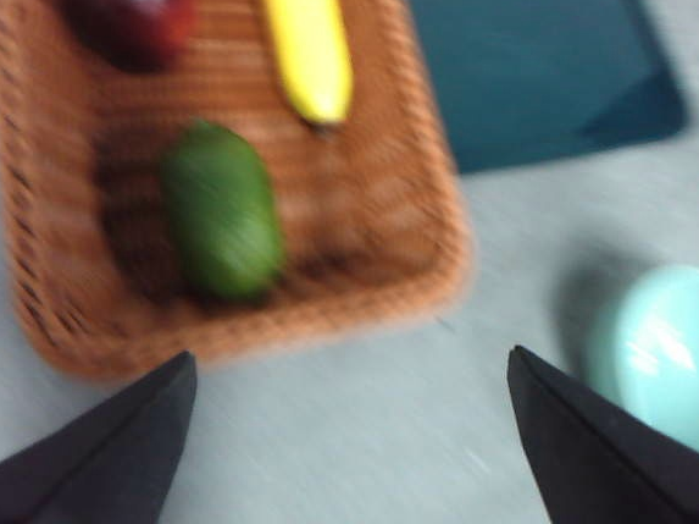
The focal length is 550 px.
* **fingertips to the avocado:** 13.5 centimetres.
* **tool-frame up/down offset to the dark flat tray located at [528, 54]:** 5.0 centimetres up.
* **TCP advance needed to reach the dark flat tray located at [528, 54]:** 31.2 centimetres.
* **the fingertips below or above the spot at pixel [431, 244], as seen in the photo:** Below.
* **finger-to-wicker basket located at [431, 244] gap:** 16.2 centimetres.
